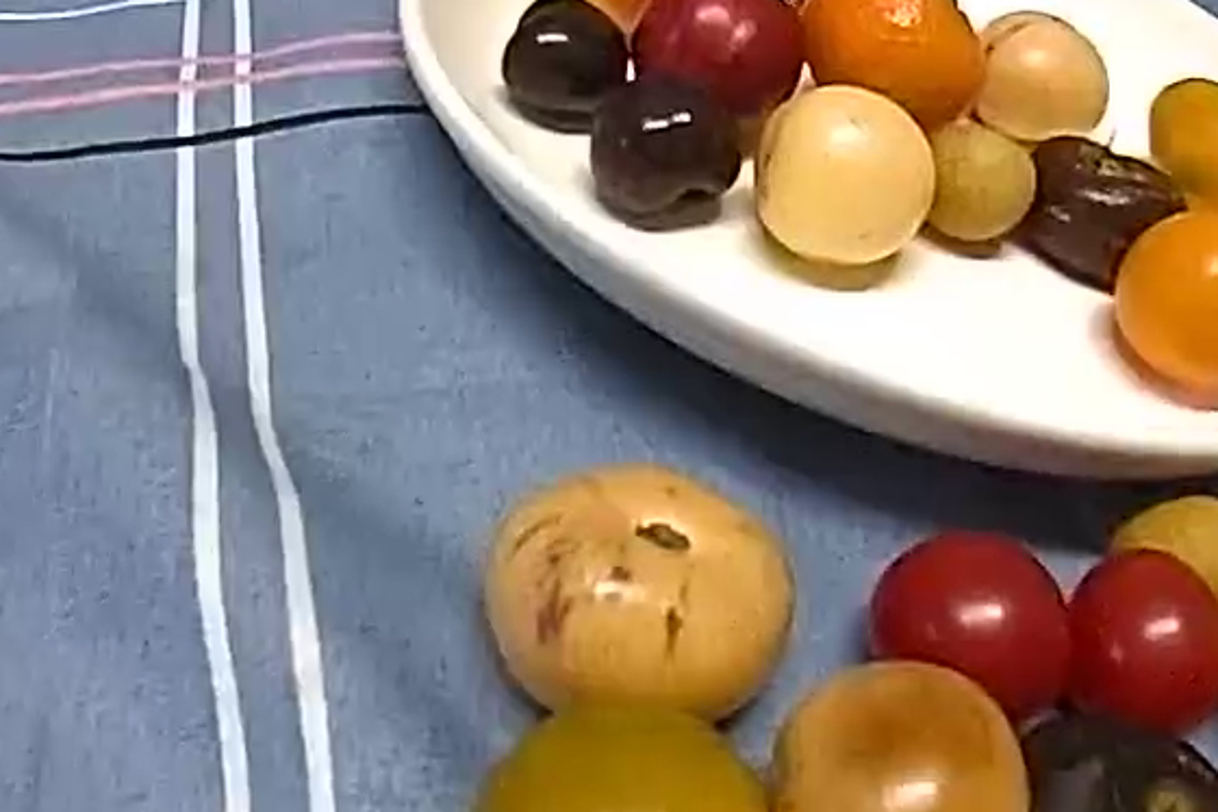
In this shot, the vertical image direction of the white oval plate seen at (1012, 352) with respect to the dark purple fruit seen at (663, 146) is down.
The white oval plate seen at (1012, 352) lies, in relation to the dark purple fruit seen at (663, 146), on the right side of it in the image.
